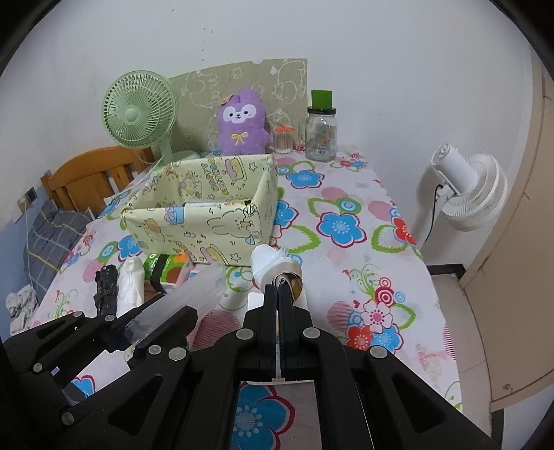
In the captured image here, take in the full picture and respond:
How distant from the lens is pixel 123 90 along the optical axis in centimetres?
31.1

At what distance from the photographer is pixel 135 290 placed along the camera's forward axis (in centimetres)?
20.2

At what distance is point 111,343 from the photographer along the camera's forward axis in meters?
0.081

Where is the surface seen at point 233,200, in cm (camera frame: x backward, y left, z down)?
(-37.3, 7.4, -6.6)

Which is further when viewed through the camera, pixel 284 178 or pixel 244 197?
pixel 284 178

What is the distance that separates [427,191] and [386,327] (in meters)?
0.731

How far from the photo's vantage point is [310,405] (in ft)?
0.498

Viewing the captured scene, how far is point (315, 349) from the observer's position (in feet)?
0.232

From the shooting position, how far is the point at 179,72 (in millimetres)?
461

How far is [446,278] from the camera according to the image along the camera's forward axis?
3.330 ft

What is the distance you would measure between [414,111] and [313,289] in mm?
662

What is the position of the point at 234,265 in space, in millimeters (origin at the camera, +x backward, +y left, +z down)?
(-279, 54, 37)

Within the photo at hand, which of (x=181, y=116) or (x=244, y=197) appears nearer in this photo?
(x=244, y=197)

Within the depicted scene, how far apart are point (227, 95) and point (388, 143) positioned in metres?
0.533

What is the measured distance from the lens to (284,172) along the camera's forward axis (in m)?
0.481

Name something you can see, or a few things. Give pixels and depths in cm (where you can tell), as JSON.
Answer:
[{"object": "clear roll", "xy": [194, 294]}, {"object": "box", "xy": [204, 215], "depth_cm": 22.0}]

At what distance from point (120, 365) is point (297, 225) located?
0.331 meters

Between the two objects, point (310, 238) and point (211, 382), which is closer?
point (211, 382)
